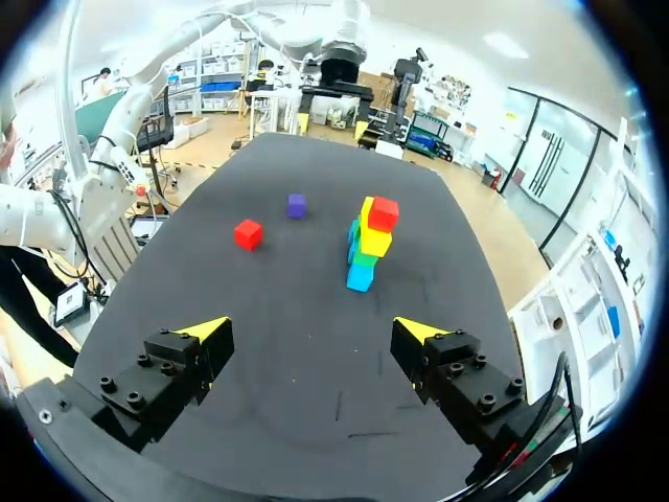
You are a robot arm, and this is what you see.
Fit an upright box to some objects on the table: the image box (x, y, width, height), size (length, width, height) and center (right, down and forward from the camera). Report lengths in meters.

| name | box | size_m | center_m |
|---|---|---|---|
| blue cube | [346, 264, 28, 29] | [0.034, 0.020, 0.033] | [0.033, 0.040, 0.303] |

